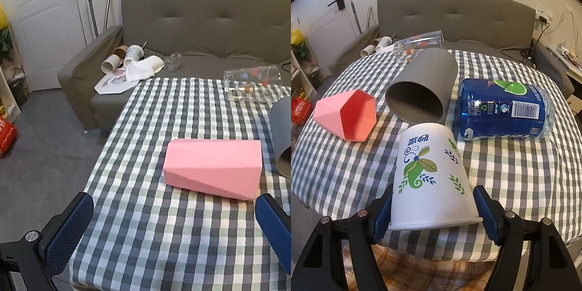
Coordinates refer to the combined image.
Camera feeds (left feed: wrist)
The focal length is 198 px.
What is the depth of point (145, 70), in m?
0.832
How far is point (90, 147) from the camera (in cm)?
98.9
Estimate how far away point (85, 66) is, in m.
0.760
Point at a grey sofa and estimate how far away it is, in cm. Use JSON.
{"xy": [213, 25], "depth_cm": 92.1}
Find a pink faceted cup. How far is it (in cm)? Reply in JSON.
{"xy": [213, 169], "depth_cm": 18.1}
